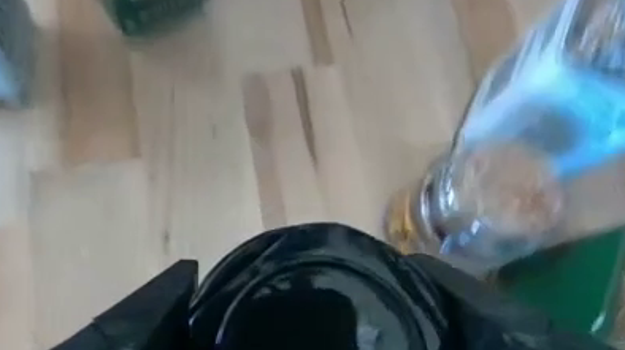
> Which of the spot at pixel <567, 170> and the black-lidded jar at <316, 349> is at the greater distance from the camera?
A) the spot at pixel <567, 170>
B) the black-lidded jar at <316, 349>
A) the spot at pixel <567, 170>
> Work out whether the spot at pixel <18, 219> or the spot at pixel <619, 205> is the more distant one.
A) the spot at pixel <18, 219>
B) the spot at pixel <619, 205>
B) the spot at pixel <619, 205>
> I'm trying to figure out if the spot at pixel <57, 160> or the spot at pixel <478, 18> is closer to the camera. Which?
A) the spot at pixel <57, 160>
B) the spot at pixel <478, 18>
A) the spot at pixel <57, 160>
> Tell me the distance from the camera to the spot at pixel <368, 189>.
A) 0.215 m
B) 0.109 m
A) 0.215 m
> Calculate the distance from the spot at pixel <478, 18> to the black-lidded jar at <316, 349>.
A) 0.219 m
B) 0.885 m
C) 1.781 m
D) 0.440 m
A) 0.219 m
